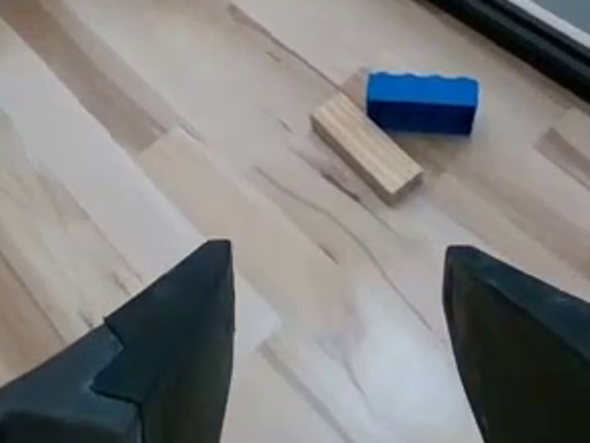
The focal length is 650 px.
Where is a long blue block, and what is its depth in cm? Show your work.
Location: (416, 103)
Edges: (365, 100), (475, 106)
Size in pixels = √((475 - 365)² + (106 - 100)²) = 110 px
Actual size ≈ 6.3 cm
Distance = focal length × actual size / size in pixels = 650 × 6.3 / 110 = 37.2 cm
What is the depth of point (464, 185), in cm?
38.1
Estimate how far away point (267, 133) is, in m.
0.419
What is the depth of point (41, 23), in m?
0.501
